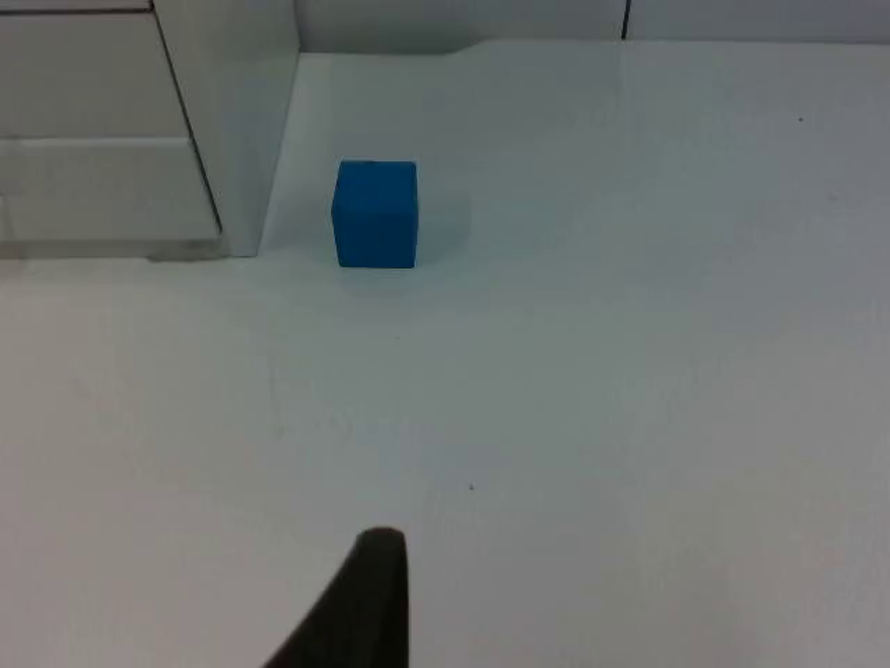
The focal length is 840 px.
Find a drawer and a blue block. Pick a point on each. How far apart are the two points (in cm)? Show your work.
Drawer: at (66, 188), depth: about 51.2 cm
Blue block: at (376, 195), depth: about 52.6 cm
Offset in the image plane: about 18.4 cm
Depth offset = 52.6 - 51.2 = 1.4 cm
Straight-line distance = sqrt(offset in the image plane^2 + depth offset^2) = sqrt(18.4^2 + 1.4^2) = 18.5 cm
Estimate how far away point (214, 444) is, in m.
0.473
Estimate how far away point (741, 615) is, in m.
0.406
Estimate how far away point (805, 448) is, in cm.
46.6
